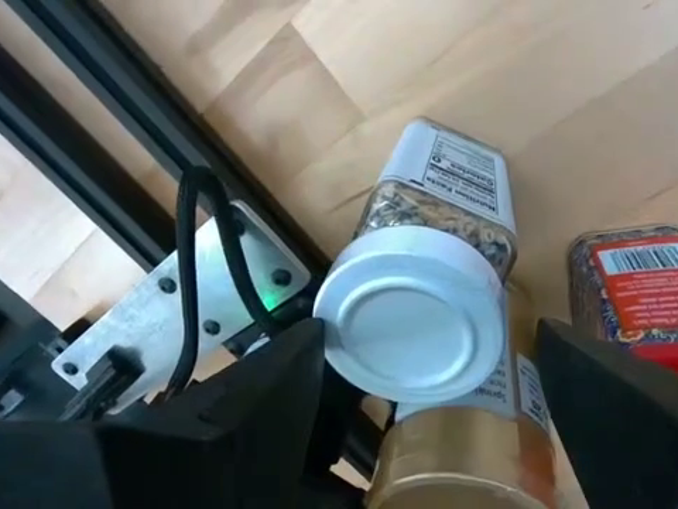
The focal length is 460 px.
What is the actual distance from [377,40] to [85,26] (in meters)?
0.11

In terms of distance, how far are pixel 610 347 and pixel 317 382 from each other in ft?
0.20

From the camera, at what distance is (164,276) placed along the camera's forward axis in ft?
0.75

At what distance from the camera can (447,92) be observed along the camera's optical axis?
0.18m

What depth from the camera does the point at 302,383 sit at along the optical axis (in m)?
0.09

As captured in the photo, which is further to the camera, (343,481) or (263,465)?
(343,481)

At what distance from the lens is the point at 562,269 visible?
0.20m

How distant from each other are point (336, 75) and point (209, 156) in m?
0.06

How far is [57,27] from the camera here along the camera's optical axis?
18.6 cm

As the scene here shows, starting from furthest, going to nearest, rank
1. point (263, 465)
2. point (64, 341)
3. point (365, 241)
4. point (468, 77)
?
1. point (64, 341)
2. point (468, 77)
3. point (365, 241)
4. point (263, 465)

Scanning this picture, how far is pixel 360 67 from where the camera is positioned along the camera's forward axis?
182mm

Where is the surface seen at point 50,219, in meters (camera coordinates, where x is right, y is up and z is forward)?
(-0.160, 0.019, 0.266)

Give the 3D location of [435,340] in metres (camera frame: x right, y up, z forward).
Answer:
(0.022, -0.019, 0.101)

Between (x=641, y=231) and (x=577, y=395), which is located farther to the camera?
(x=641, y=231)

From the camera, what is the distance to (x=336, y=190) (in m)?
0.21

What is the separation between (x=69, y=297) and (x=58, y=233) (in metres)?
0.04

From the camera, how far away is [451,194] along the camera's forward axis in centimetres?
12.5

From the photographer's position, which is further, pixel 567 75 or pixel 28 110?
pixel 28 110

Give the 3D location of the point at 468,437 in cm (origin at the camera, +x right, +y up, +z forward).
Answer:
(3.8, -5.3, 13.0)

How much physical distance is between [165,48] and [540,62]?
6.01 inches

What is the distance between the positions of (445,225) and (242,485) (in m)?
0.07

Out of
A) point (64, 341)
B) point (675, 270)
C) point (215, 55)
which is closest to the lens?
point (675, 270)

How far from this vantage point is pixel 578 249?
18.7 cm
